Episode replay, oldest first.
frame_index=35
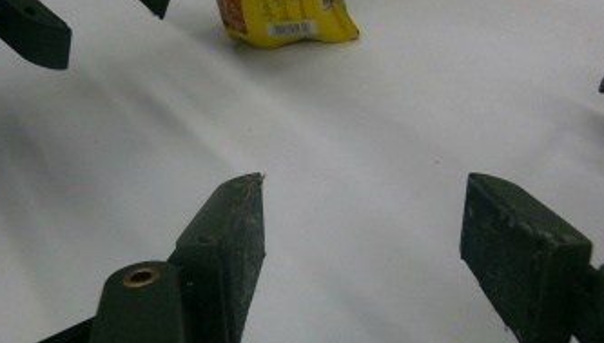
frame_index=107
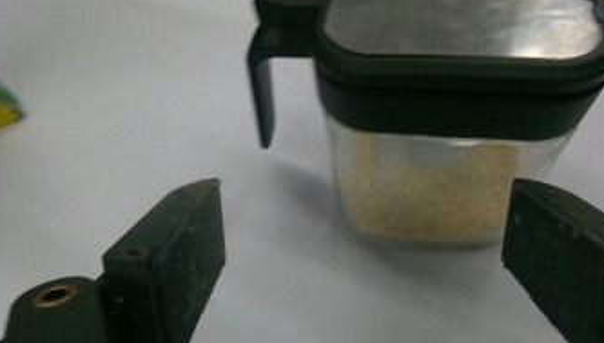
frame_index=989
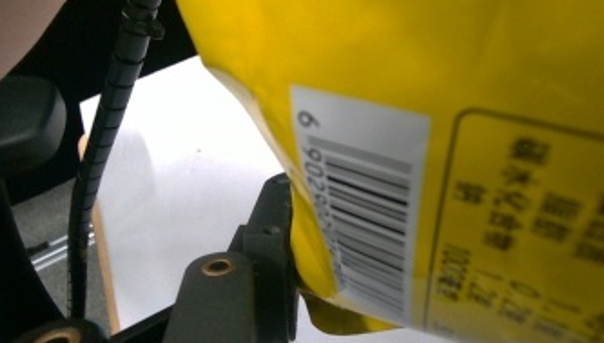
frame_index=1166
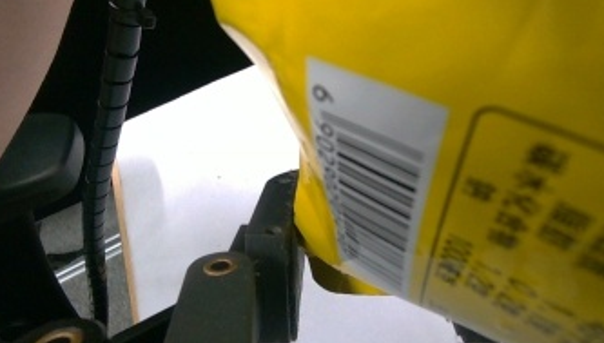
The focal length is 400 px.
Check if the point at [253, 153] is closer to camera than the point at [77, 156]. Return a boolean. False
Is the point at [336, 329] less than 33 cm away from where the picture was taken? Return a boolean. True
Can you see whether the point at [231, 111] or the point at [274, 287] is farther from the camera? The point at [231, 111]
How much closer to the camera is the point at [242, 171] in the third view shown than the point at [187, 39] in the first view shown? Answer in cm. 6.4 cm
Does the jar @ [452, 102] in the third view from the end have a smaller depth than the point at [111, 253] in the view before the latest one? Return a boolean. True
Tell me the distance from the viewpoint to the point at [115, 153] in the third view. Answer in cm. About 29.8 cm
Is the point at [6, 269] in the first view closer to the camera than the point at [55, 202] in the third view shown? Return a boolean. True
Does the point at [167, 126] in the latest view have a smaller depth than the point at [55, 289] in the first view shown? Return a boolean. False
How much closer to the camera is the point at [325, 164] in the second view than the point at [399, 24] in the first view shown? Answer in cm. 10.1 cm
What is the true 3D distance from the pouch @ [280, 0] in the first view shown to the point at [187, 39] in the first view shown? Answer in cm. About 10.1 cm
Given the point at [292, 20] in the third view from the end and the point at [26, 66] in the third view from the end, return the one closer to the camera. The point at [292, 20] in the third view from the end
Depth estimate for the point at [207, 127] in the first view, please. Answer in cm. About 25.3 cm
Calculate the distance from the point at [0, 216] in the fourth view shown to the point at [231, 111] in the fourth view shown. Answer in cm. About 17.4 cm
